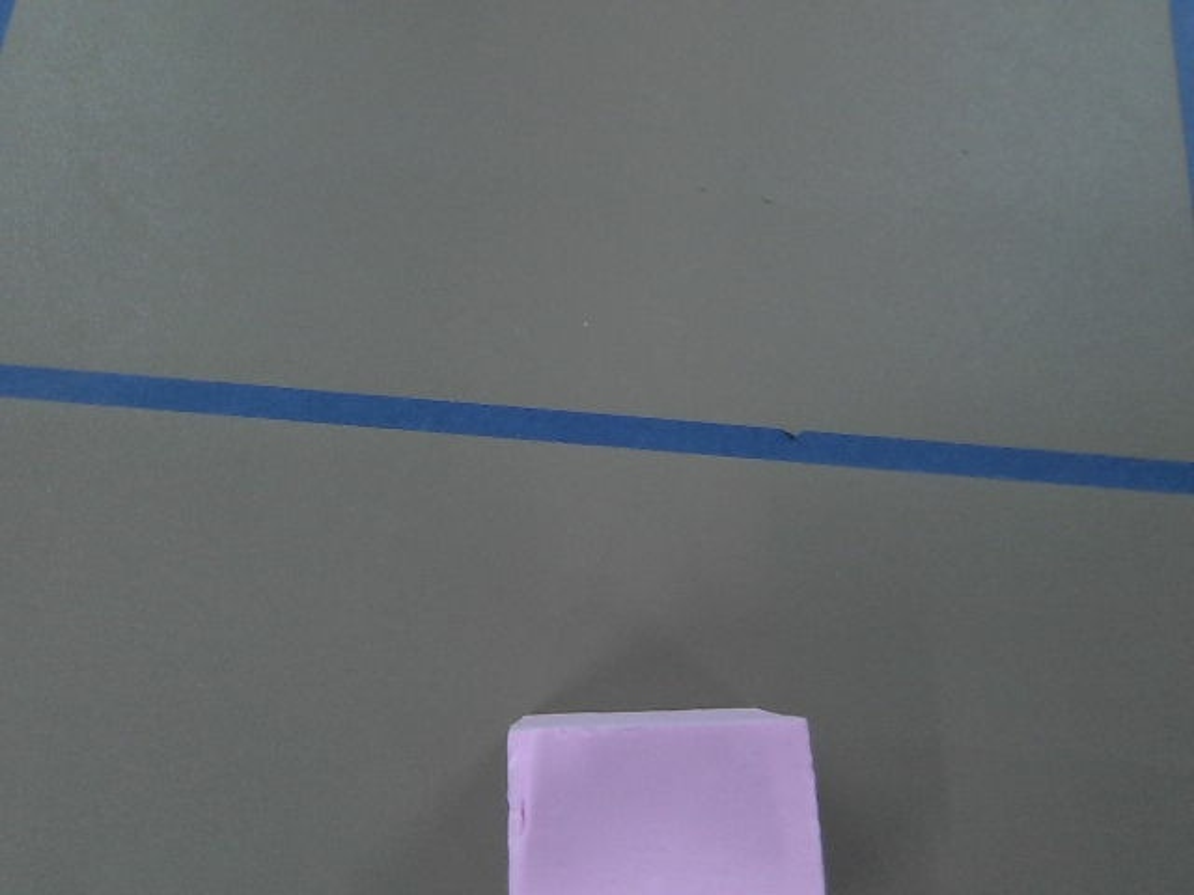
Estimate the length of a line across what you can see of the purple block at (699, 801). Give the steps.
Physical size: about 6.2 cm
Opposite edges: (510, 801), (816, 801)
Size in the image = 816 - 510 = 306 px
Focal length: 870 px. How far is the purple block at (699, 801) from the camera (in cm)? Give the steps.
Depth = focal length * physical size / size in the image = 870 * 6.2 / 306 = 17.6 cm
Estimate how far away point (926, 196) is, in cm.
27.8
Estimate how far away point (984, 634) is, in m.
0.245
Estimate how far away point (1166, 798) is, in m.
0.236
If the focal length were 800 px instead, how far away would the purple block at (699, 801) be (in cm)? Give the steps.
Depth = focal length * physical size / size in the image = 800 * 6.2 / 306 = 16.2 cm
